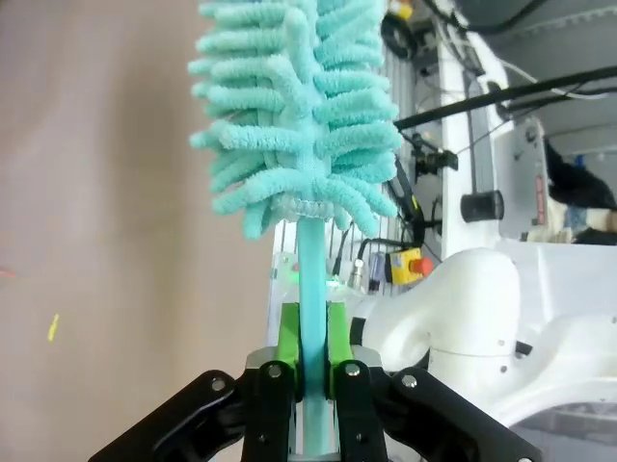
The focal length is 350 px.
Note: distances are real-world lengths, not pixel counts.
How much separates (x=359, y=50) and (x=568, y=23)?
3280mm

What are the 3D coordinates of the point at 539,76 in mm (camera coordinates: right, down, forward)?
(1872, -1306, 2205)

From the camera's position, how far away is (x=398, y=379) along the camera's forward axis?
9.8 cm

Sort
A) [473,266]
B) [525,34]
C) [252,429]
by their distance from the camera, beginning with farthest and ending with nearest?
[525,34], [473,266], [252,429]

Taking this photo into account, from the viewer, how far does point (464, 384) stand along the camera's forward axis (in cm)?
36.4

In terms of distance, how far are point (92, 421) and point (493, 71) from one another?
1.537 metres

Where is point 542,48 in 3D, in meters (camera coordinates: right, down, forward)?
(1.941, -1.571, 2.153)

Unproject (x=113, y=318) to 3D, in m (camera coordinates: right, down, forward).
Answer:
(-0.209, 0.087, 0.326)

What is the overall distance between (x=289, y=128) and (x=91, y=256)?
310 millimetres

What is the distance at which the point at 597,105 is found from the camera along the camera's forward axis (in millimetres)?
1858

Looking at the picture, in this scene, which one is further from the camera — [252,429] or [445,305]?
[445,305]

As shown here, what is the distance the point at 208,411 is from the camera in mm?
88

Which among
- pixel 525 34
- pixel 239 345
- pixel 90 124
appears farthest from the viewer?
pixel 525 34

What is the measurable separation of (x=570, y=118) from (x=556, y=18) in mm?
946

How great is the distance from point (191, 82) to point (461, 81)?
2.857ft

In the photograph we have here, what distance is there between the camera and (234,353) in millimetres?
415

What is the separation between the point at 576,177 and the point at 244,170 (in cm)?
191.1

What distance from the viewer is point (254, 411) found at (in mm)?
86

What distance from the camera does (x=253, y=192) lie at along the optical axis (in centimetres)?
10.0

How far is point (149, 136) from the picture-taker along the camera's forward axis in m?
0.359

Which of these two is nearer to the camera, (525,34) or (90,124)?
(90,124)

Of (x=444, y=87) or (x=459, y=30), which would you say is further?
(x=459, y=30)

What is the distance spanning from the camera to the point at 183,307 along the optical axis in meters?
0.379
